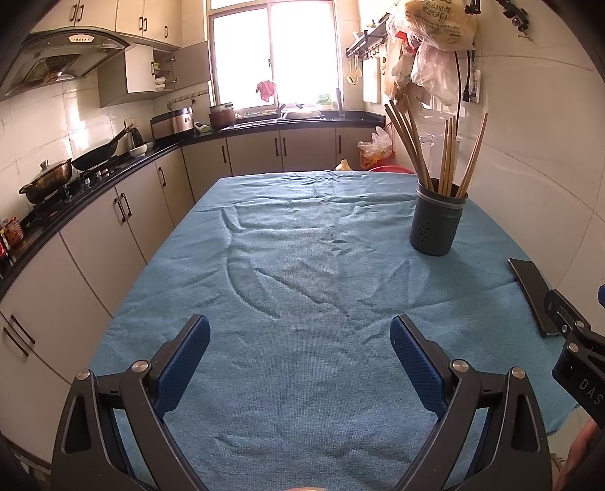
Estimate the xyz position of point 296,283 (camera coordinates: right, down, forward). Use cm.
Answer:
(-0.6, 3.9, 29.0)

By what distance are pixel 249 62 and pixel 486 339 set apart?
2.330 metres

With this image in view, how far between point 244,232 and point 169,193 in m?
1.232

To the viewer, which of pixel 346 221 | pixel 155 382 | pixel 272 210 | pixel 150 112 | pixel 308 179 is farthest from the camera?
pixel 150 112

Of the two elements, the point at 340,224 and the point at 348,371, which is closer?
the point at 348,371

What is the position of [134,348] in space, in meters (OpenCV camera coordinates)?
(-0.193, 0.111, 0.202)

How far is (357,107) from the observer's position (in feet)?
5.453

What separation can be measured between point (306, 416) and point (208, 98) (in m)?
2.257

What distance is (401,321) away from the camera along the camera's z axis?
101 mm

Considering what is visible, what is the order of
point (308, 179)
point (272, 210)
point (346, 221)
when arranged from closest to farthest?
point (346, 221) → point (272, 210) → point (308, 179)

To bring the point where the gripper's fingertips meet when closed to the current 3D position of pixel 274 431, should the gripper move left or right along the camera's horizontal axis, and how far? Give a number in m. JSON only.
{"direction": "left", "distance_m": 0.021}

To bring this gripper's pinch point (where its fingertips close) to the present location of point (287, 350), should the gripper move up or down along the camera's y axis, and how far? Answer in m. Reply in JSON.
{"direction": "down", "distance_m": 0.061}

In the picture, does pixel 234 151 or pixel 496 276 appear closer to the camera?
pixel 496 276

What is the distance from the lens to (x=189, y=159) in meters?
1.461

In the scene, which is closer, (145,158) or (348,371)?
(348,371)

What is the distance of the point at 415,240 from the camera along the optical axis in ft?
1.090

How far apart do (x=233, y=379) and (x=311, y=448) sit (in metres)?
0.095

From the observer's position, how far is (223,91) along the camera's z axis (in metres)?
1.674

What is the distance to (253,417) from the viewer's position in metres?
0.155

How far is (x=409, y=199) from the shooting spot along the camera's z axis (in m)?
0.477

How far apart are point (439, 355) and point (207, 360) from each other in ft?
0.678

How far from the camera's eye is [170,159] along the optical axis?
1.276m

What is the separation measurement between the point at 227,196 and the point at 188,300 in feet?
1.077

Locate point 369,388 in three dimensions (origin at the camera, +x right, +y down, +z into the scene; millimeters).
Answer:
(60, 120, 173)

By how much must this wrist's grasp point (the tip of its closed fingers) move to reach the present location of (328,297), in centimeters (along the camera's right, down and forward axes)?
(3.2, 1.8, 13.8)

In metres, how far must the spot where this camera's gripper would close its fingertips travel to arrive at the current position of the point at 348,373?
0.104

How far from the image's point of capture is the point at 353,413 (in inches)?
6.10
